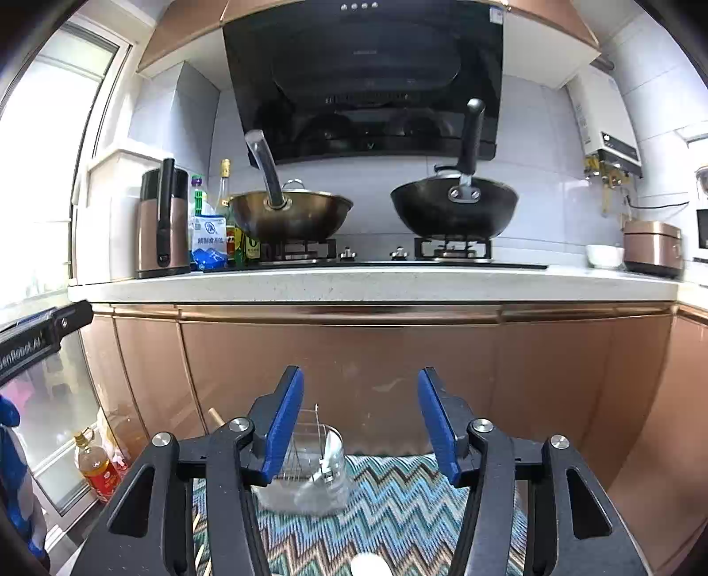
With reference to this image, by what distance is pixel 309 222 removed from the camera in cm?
60.5

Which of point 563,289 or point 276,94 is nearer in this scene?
point 563,289

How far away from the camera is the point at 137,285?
0.424 meters

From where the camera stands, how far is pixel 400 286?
37.9cm

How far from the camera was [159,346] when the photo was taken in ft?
1.481

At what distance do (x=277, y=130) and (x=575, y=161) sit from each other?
3.998 ft

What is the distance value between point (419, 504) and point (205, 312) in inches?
18.35

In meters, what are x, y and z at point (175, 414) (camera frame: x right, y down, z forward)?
(-0.426, 0.258, 0.484)

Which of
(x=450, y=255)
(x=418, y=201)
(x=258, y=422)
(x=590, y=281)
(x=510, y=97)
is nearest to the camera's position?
(x=258, y=422)

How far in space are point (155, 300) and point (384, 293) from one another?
17.29 inches

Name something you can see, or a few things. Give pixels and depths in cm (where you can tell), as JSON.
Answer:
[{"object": "white spoon", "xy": [328, 452], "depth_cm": 30.4}, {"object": "stove", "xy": [376, 262]}, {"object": "oil bottle", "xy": [95, 465]}, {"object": "dark hood", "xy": [363, 75], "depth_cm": 54.4}, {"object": "black wok", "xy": [454, 211], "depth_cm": 51.7}, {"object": "brass-coloured wok", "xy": [290, 217], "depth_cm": 57.5}]

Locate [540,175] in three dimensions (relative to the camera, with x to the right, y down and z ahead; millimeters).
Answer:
(714, -502, 828)

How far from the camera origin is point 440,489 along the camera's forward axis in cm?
33.9

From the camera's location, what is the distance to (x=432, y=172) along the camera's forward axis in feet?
2.879

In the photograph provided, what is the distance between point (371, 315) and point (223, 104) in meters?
1.204

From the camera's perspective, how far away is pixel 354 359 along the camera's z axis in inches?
16.29

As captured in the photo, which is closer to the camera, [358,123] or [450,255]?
[450,255]

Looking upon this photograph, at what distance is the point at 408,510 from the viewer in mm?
309
